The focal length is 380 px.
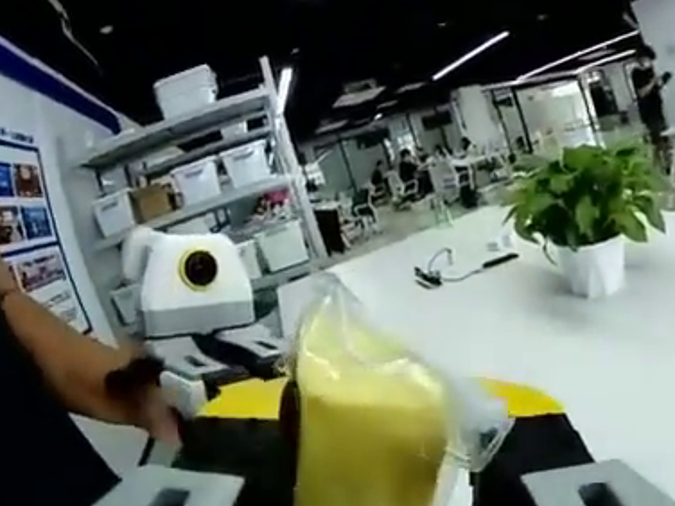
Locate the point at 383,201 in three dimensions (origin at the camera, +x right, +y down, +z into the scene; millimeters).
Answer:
(690, -775, 5668)

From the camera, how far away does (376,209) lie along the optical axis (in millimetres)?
5670

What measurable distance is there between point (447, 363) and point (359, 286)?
2.356 feet

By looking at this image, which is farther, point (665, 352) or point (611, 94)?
point (611, 94)

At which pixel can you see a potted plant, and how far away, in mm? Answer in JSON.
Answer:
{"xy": [587, 210], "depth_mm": 544}

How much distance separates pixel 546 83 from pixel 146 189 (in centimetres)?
538.2

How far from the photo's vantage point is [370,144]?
556.5 centimetres

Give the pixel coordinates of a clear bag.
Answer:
(367,467)

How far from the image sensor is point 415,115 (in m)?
5.455

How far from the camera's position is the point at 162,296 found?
21.2 centimetres

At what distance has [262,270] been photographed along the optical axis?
2.176 meters

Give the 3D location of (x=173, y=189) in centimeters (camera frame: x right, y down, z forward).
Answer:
(-103.1, -37.3, 218.1)

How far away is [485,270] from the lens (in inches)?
41.68

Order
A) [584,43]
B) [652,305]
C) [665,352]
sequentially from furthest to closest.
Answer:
[584,43] → [652,305] → [665,352]

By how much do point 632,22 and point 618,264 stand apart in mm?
5511

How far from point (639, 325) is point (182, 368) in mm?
680

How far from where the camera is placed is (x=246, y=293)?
0.242 metres

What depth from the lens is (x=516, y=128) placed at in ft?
16.144

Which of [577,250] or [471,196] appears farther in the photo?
[471,196]
